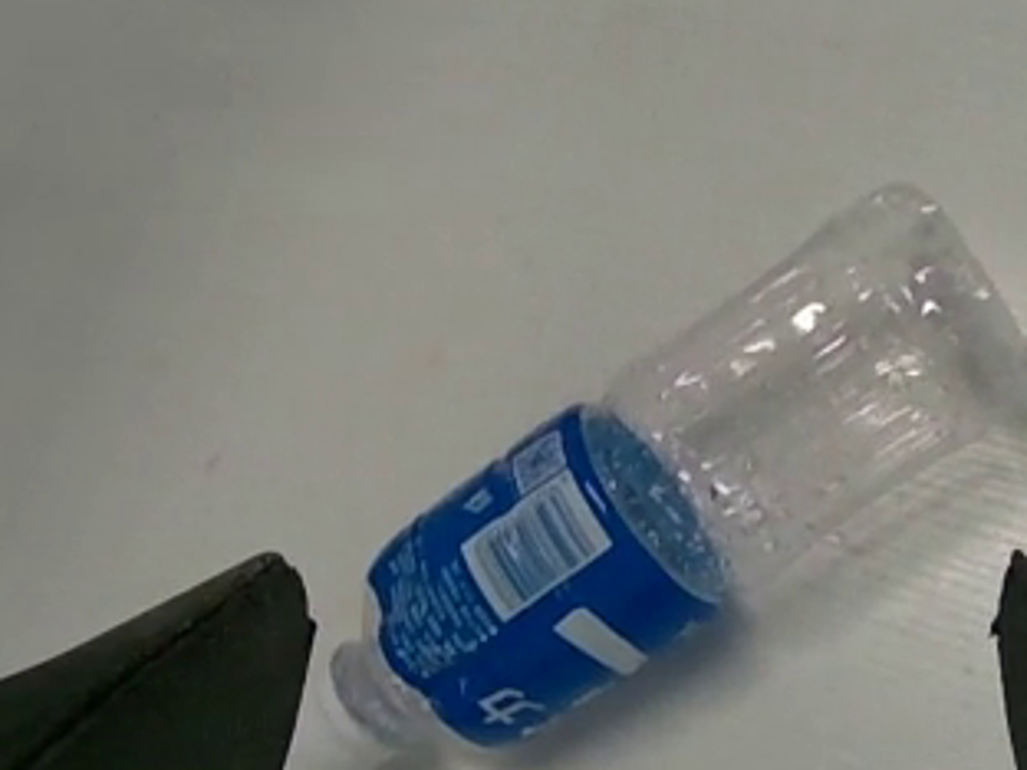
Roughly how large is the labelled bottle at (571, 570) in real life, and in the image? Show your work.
Actual size ≈ 20.9 cm
Endpoints: (312, 754), (986, 277)
Apparent size = sqrt((986 - 312)^2 + (754 - 277)^2) = 826 px
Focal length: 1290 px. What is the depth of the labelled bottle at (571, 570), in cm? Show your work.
Depth = focal length * actual size / apparent size = 1290 * 20.9 / 826 = 32.6 cm
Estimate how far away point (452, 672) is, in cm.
30.4
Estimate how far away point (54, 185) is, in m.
0.47
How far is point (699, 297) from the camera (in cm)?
37.0
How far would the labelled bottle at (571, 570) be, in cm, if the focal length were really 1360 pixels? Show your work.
Depth = focal length * actual size / apparent size = 1360 * 20.9 / 826 = 34.4 cm
